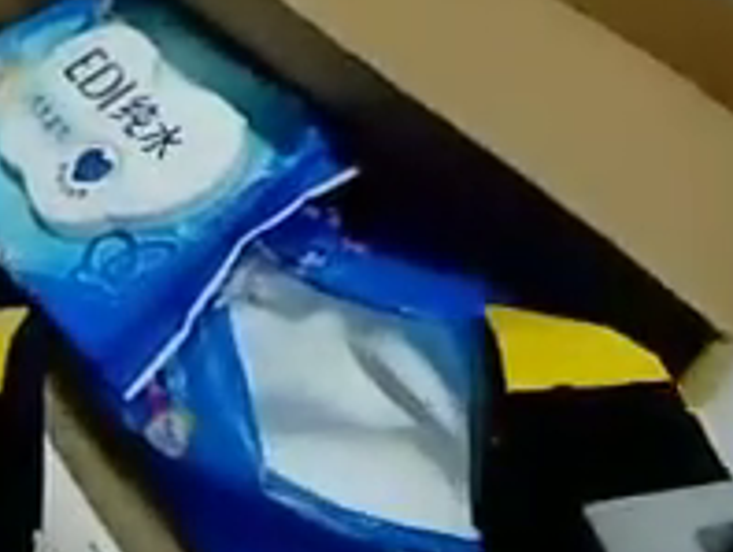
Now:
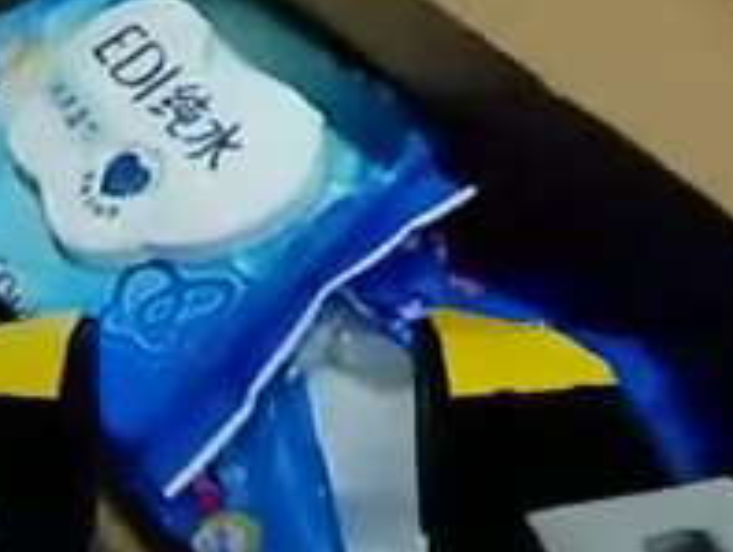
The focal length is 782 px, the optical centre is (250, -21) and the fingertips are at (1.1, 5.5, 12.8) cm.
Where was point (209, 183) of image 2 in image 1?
[157, 170]
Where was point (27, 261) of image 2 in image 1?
[14, 234]
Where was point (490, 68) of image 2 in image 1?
[372, 86]
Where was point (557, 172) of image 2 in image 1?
[413, 157]
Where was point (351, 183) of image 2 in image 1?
[266, 169]
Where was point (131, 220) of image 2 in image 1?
[97, 199]
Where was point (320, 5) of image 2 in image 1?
[245, 34]
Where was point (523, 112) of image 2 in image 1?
[396, 119]
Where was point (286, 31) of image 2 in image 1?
[218, 54]
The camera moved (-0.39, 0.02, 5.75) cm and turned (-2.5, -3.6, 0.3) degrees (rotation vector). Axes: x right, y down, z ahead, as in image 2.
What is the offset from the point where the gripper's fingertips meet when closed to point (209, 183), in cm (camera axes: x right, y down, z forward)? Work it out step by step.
Match in image 1: (157, 170)
Lens distortion: small
Corrected for the turn = (157, 170) rotated by (2.5, 3.6, -0.3) degrees = (208, 134)
Shift in y = 134 - 183 = -49 px
Pixels from centre = 134 - (-21) = 155 px
Depth = (focal length * move down - pixels from centre * move ahead) / shift = (782 * 0.02 - 155 * 5.75) / (-49) = (15.64 - 891.25) / (-49) = -875.61 / (-49) = 17.9 cm
Right of the camera = (x - centre x) * depth / focal length = (209 - 250) * 17.9 / 782 = -0.9 cm
Down from the camera = (y - centre y) * depth / focal length = (183 - (-21)) * 17.9 / 782 = 4.7 cm
Offset = (right, down, depth) - fingertips = (-0.9, 4.7, 17.9) - (1.1, 5.5, 12.8) = (-2.0, -0.8, 5.1) cm
Between the fingers? no
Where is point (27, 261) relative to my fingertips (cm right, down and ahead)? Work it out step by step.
Match in image 1: (14, 234)
Lens distortion: large, but it has little effect on this depth
Corrected for the turn = (14, 234) rotated by (2.5, 3.6, -0.3) degrees = (71, 194)
Shift in y = 194 - 261 = -67 px
Pixels from centre = 194 - (-21) = 215 px
Depth = (focal length * move down - pixels from centre * move ahead) / shift = (782 * 0.02 - 215 * 5.75) / (-67) = (15.64 - 1236.25) / (-67) = -1220.61 / (-67) = 18.2 cm
Right of the camera: about -5.6 cm
Down from the camera: about 7.1 cm
Offset = (right, down, depth) - fingertips = (-5.6, 7.1, 18.2) - (1.1, 5.5, 12.8) = (-6.7, 1.6, 5.4) cm
Between the fingers? no
